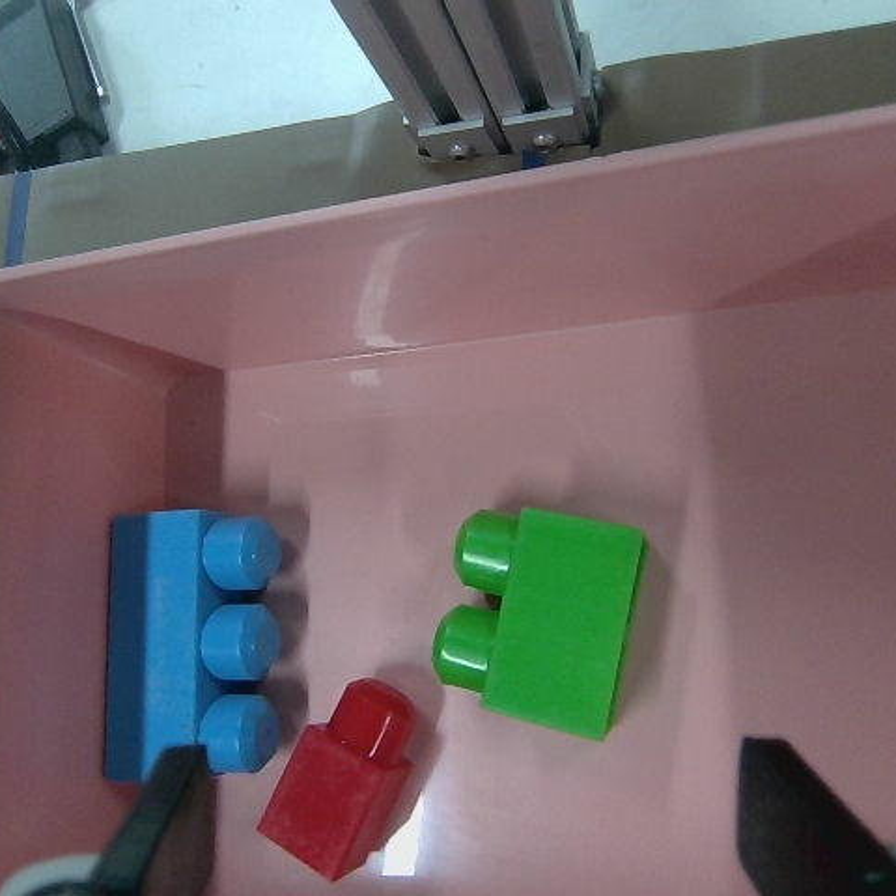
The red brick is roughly 4.1 cm across.
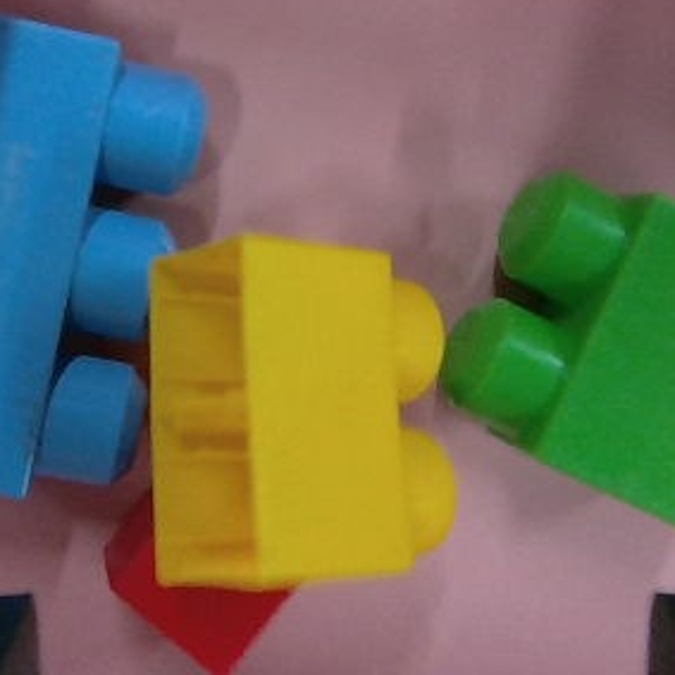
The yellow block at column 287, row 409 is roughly 4.3 cm across.
